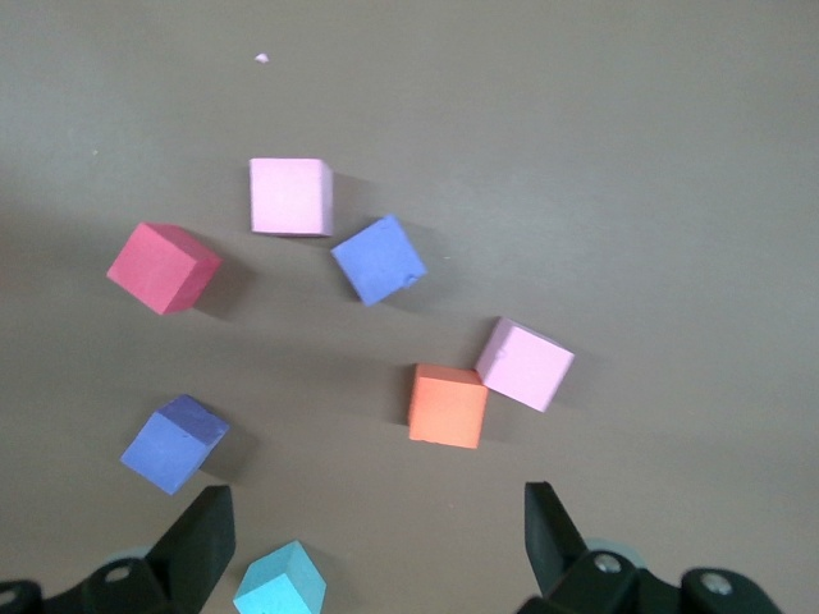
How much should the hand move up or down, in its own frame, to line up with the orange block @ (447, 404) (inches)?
2.3 inches down.
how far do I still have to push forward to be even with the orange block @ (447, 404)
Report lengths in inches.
Approximately 10.8 inches.
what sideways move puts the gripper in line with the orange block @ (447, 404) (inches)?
1.7 inches right.
